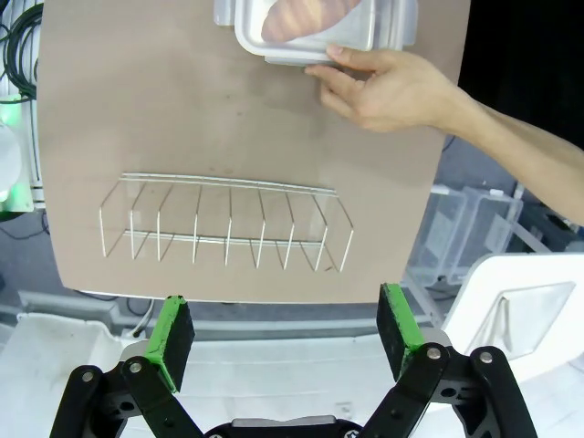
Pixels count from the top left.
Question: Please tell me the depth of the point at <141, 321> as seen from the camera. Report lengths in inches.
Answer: Around 61.8 inches.

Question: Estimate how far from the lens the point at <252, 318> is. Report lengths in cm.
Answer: It's roughly 172.7 centimetres from the lens.

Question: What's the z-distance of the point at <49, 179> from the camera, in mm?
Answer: It's about 392 millimetres away.

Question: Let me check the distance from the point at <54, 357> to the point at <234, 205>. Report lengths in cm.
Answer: My estimate is 152.1 centimetres.

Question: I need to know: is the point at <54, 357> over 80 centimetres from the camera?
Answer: yes

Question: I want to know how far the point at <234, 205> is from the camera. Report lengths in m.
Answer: I'd say 0.454 metres.

